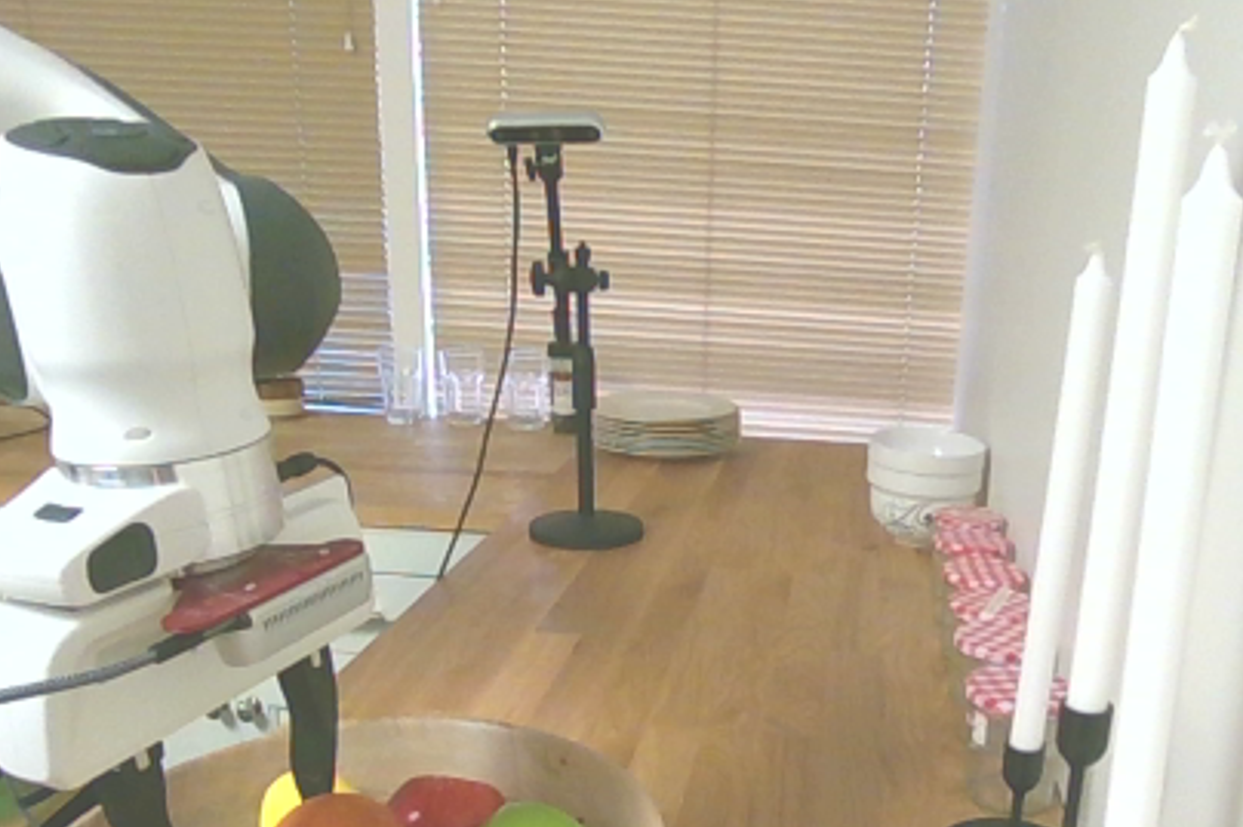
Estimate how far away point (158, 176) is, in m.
0.474
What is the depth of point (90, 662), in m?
0.503
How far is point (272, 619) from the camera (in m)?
0.586
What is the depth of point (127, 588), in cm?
50.0
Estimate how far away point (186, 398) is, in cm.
50.0
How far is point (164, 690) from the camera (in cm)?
53.5
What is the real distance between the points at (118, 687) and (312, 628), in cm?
11.0
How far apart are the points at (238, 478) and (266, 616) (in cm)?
8.7
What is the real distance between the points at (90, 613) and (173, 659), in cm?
5.6
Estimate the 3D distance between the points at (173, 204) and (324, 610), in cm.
21.6
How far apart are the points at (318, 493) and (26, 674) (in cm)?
17.0
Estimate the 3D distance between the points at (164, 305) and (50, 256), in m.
0.042
